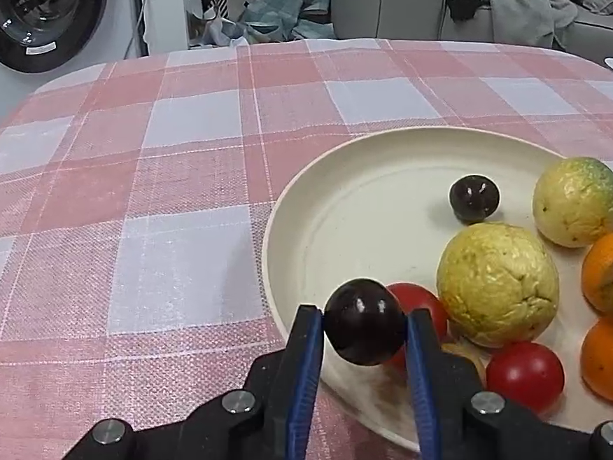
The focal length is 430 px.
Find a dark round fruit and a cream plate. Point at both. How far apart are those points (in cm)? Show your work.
Dark round fruit: at (366, 323), depth ≈ 11.4 cm
Cream plate: at (366, 209), depth ≈ 22.3 cm
Difference across the image ≈ 3.0 cm
Depth difference = 22.3 − 11.4 = 10.9 cm
Distance = √(difference across the image² + depth difference²) = √(3.0² + 10.9²) = 11.3 cm
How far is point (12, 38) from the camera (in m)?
0.87
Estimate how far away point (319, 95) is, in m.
0.34
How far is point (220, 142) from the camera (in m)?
0.28
